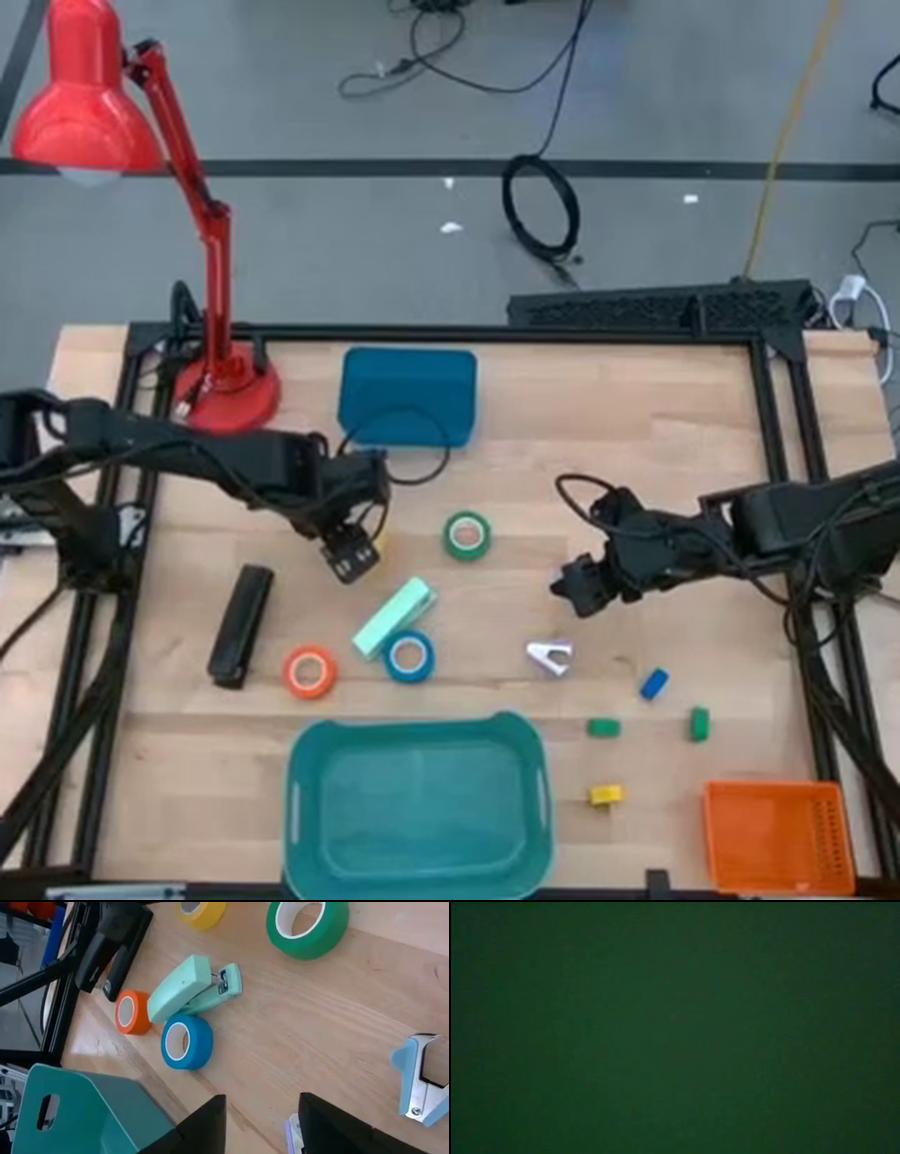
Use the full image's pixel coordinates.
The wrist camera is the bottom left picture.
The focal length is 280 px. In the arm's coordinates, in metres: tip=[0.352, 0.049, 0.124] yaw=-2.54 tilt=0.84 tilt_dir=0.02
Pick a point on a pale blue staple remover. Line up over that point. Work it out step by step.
Pale blue staple remover: at (422, 1098)
Going straight down, the gripper lands at: (367, 1090)
Offset right in the image ≈ 0.036 m
Offset up in the image ≈ -0.003 m
Image right, in the arm's axes = (cos(yaw), sin(yaw)) = (cos(-2.54), sin(-2.54)) = (-0.824, -0.566)
Image up, in the arm's axes = (-sin(yaw), cos(yaw)) = (0.566, -0.824)
Move = offset right × image right + offset up × image up = 0.036 × (-0.824, -0.566) + (-0.003) × (0.566, -0.824) = (-0.031, -0.018) m
New position = tip + move = (0.352, 0.049) + (-0.031, -0.018) = (0.321, 0.031) m
Length of the move = √((-0.031)² + (-0.018)²) = 0.036 m
Lined up before moving (within 0.02 m)? 0.036 ≥ 0.02, so no
